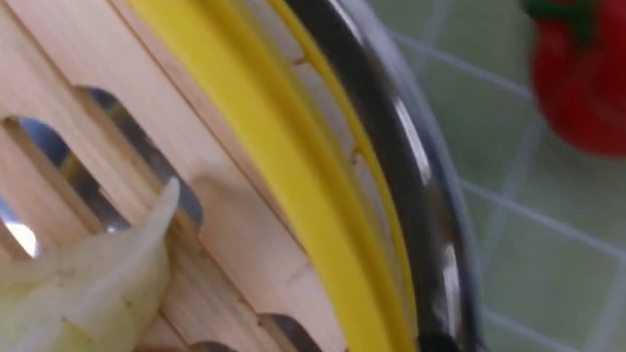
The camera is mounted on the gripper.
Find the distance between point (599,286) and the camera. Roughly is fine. ~228 mm
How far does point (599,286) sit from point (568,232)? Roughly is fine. ~22 mm
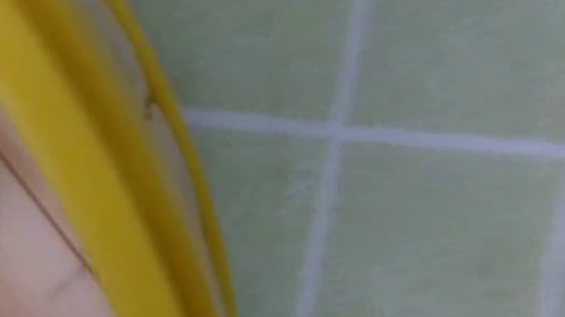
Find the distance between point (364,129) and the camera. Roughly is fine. ~183 mm
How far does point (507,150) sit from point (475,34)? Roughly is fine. ~23 mm
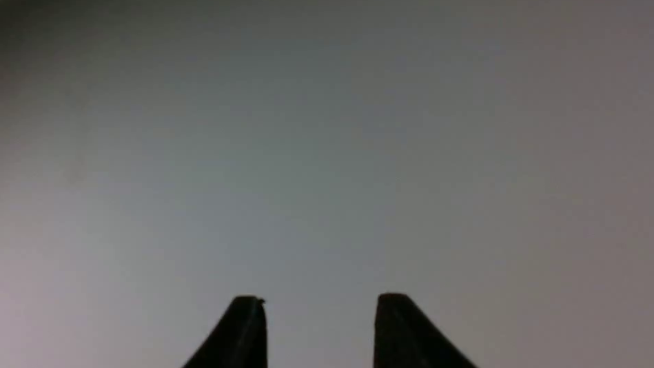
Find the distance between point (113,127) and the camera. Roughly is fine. ~443 mm
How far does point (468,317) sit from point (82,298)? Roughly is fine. ~230 mm
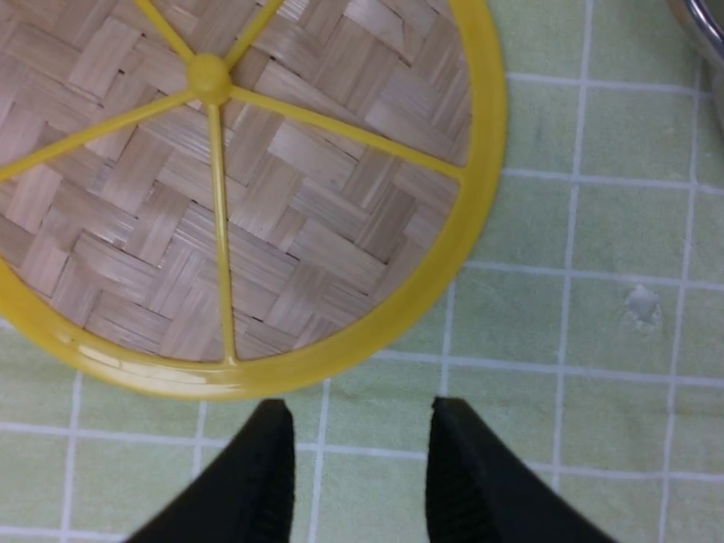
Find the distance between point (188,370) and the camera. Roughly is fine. ~242 mm
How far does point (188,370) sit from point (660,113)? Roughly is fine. ~212 mm
